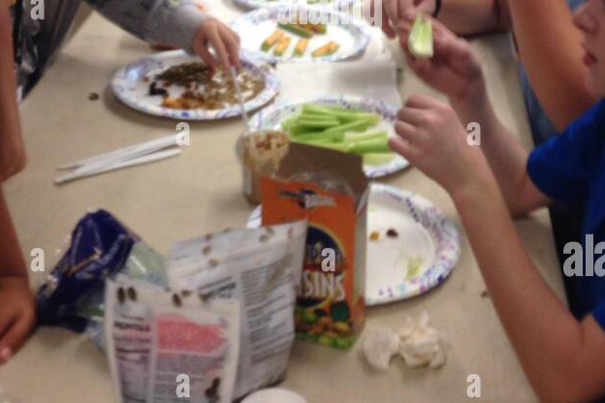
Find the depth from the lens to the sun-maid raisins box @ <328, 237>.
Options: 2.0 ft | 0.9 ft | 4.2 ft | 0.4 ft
4.2 ft
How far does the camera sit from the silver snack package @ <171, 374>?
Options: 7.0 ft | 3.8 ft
3.8 ft
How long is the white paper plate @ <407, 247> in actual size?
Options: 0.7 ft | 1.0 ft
0.7 ft
